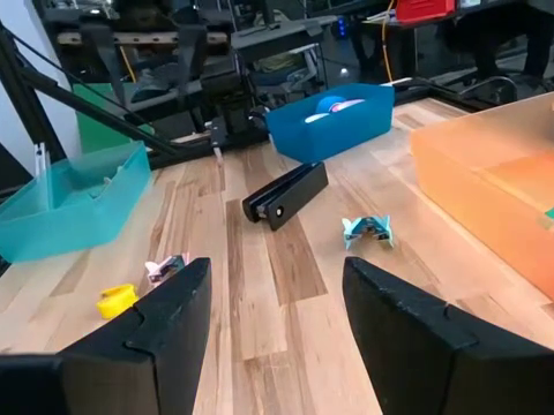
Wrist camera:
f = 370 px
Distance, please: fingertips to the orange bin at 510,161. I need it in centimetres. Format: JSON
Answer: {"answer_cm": 44.8}
